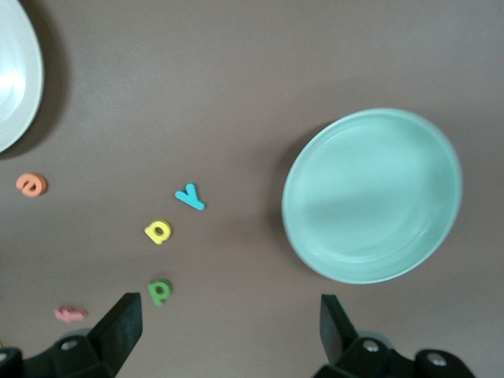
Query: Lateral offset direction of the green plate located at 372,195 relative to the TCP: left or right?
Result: Right
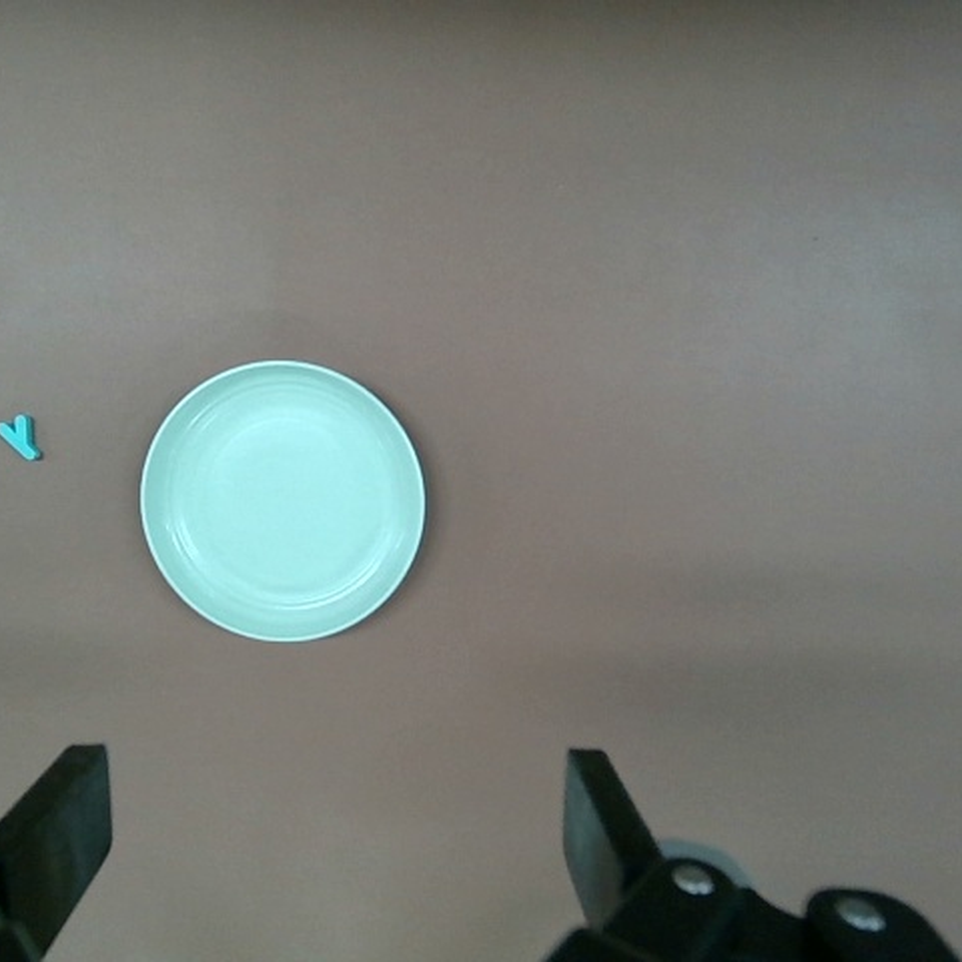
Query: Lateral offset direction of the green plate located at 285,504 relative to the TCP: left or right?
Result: Left
